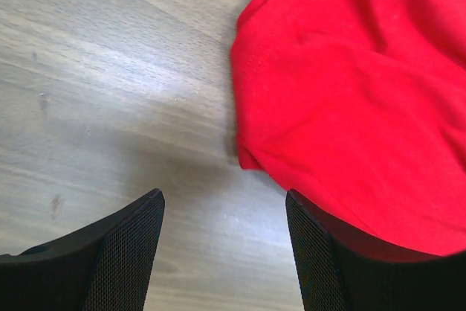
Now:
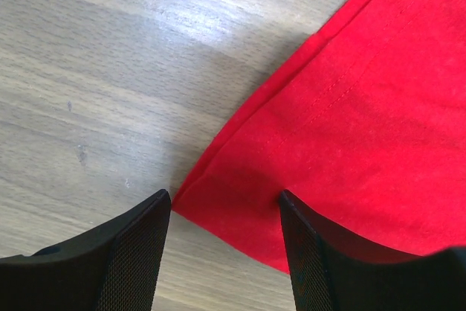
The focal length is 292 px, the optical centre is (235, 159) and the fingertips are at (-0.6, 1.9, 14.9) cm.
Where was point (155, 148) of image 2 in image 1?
[117, 97]
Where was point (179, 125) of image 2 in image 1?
[139, 76]
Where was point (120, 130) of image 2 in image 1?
[84, 80]
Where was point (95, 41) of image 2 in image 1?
out of view
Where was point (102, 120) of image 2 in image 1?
[67, 70]
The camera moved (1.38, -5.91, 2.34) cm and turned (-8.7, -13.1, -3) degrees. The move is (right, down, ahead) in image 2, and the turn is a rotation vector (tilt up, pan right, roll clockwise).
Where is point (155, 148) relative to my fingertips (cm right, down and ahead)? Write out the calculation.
In image 1: (117, 97)
Lens distortion: small
Corrected for the turn = (117, 97) rotated by (8.7, 13.1, 3) degrees = (190, 50)
Disparity in y = 50 - 148 = -98 px
Pixels from centre = 50 - 159 = -109 px
Depth = (focal length * move down - pixels from centre * move ahead) / disparity = (292 * (-5.91) - (-109) * 2.34) / (-98) = (-1725.72 - (-255.06)) / (-98) = -1470.66 / (-98) = 15.0 cm
Right of the camera = (x - centre x) * depth / focal length = (155 - 235) * 15.0 / 292 = -4.1 cm
Down from the camera = (y - centre y) * depth / focal length = (148 - 159) * 15.0 / 292 = -0.6 cm
Offset = (right, down, depth) - fingertips = (-4.1, -0.6, 15.0) - (-0.6, 1.9, 14.9) = (-3.5, -2.5, 0.1) cm
Would the fingertips close on that exact spot? no
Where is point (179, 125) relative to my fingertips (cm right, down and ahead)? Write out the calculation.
In image 1: (139, 76)
Lens distortion: small
Corrected for the turn = (139, 76) rotated by (8.7, 13.1, 3) degrees = (211, 27)
Disparity in y = 27 - 125 = -98 px
Pixels from centre = 27 - 159 = -132 px
Depth = (focal length * move down - pixels from centre * move ahead) / disparity = (292 * (-5.91) - (-132) * 2.34) / (-98) = (-1725.72 - (-308.88)) / (-98) = -1416.84 / (-98) = 14.5 cm
Right of the camera = (x - centre x) * depth / focal length = (179 - 235) * 14.5 / 292 = -2.8 cm
Down from the camera = (y - centre y) * depth / focal length = (125 - 159) * 14.5 / 292 = -1.7 cm
Offset = (right, down, depth) - fingertips = (-2.8, -1.7, 14.5) - (-0.6, 1.9, 14.9) = (-2.2, -3.6, -0.4) cm
Would the fingertips close on that exact spot? no
